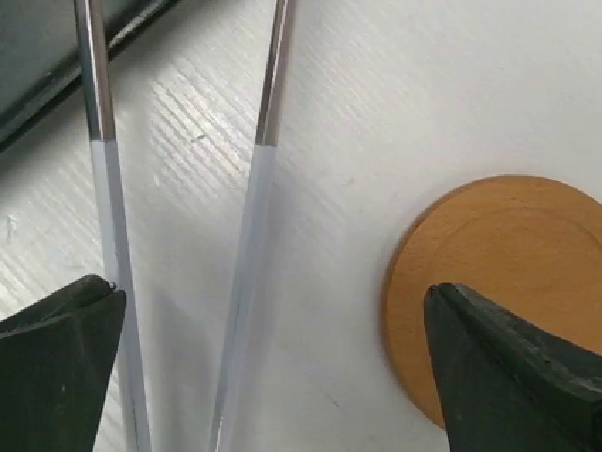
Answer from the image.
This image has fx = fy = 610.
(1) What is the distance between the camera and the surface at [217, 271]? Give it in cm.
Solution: 20 cm
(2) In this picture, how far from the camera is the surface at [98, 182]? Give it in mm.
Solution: 192 mm
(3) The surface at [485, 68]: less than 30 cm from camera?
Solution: Yes
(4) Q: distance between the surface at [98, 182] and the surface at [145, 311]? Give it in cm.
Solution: 4 cm
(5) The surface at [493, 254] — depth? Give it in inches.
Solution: 8 in
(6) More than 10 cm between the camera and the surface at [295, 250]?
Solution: Yes
